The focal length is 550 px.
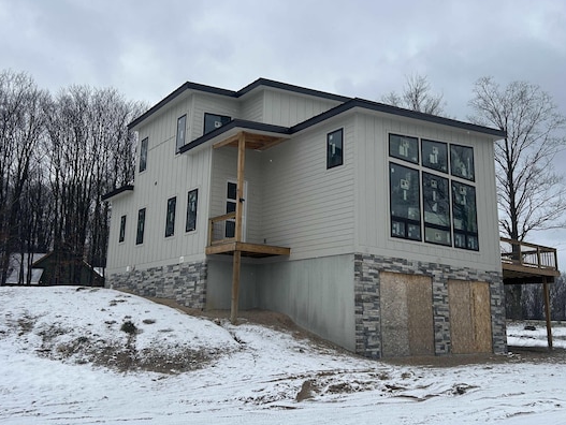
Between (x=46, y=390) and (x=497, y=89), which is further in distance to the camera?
(x=497, y=89)

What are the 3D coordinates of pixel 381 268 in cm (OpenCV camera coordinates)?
(252, 143, 1400)

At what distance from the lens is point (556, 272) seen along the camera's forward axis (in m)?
19.2

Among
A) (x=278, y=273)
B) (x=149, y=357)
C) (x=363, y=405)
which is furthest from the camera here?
(x=278, y=273)

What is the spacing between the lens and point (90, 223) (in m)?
33.4

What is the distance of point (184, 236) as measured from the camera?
56.9 feet

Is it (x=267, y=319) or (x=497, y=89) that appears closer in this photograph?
(x=267, y=319)

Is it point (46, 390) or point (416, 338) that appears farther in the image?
point (416, 338)

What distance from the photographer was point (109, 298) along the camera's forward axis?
1487 cm

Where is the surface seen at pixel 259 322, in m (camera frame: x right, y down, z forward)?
(-0.61, 2.88, 14.55)

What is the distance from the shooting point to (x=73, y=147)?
32.0 m

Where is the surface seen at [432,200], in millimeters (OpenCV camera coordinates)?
(4224, -350, 15473)

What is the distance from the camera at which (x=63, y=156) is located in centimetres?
3189

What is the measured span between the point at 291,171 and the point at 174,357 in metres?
7.04

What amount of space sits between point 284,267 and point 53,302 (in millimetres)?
6149

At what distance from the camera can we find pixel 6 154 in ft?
96.7

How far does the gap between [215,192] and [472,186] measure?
25.5ft

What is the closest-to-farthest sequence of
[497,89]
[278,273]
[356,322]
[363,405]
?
1. [363,405]
2. [356,322]
3. [278,273]
4. [497,89]

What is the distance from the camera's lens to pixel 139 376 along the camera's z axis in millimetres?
10180

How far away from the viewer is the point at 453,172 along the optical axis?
16.2 m

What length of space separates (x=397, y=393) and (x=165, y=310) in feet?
23.1

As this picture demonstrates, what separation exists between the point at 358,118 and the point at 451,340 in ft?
21.8

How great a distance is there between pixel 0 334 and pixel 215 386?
531 centimetres
